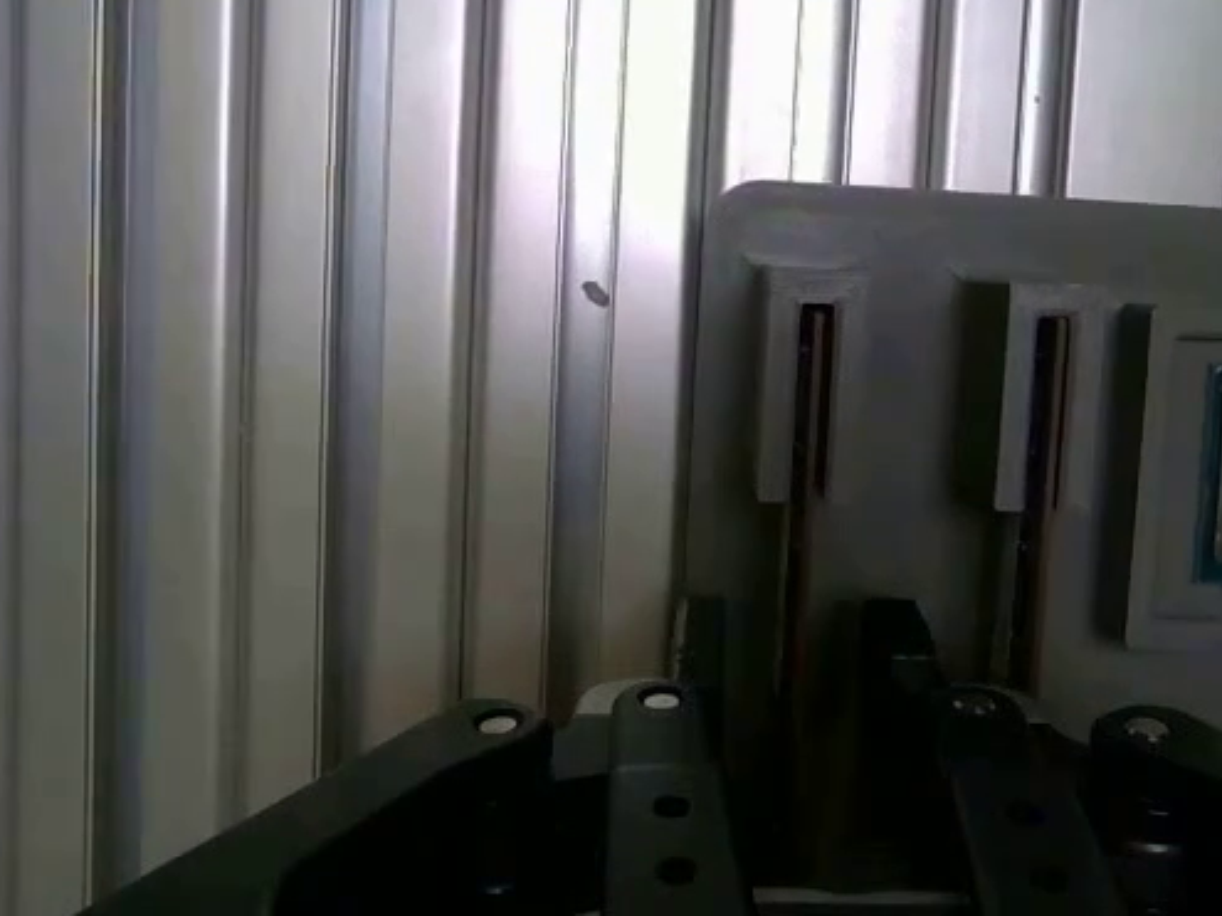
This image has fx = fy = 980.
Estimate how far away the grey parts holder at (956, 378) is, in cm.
17.3
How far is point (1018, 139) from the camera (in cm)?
17.4
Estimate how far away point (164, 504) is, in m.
0.169
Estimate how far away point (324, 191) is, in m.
0.168
